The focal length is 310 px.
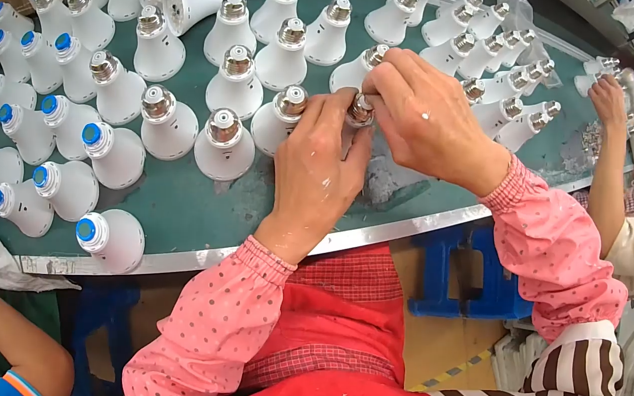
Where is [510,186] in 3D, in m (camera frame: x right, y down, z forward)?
(0.163, -0.007, 0.224)

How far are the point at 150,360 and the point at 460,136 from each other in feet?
1.206

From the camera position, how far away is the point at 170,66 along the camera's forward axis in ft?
0.993

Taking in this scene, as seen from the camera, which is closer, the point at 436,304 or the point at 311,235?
the point at 311,235

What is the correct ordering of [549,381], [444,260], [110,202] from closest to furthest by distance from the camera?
[549,381]
[110,202]
[444,260]

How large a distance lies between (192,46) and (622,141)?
2.294 feet

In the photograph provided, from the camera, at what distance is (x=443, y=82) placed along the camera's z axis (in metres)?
0.216

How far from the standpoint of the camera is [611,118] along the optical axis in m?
0.344

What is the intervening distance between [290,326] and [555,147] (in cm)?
60.3

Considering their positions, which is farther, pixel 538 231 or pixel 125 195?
pixel 125 195

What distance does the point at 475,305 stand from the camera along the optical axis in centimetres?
86.6

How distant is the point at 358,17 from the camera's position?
403mm

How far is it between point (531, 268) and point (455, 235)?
0.823 metres

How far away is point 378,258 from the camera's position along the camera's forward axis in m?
0.510

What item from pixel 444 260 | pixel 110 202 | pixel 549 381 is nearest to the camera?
pixel 549 381

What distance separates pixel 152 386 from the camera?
0.204 m

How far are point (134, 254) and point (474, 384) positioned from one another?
5.383 feet

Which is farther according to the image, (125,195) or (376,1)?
(376,1)

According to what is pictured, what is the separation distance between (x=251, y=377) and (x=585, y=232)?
420mm

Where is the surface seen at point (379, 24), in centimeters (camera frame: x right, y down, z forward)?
(8.6, -24.7, 38.4)

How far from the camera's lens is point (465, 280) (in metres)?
1.283

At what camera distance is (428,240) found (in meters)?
1.096

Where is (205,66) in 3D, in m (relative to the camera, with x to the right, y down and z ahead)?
(-0.136, -0.152, 0.326)
